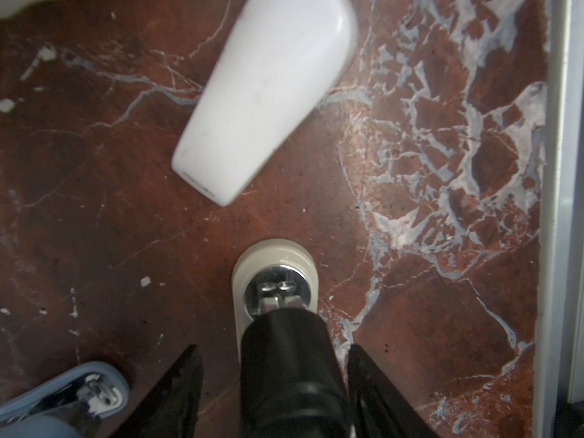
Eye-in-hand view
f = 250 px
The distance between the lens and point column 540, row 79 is 4.1 inches.
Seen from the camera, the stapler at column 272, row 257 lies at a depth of 3.9 inches.
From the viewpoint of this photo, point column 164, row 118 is 3.3 inches away.
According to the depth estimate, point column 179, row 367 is 3.0 inches from the camera.
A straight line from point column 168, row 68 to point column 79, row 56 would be 1.1 inches long.
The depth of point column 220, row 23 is 3.1 inches.
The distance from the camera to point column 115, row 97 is 3.2 inches.
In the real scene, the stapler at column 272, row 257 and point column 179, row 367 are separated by 1.9 inches, point to point.
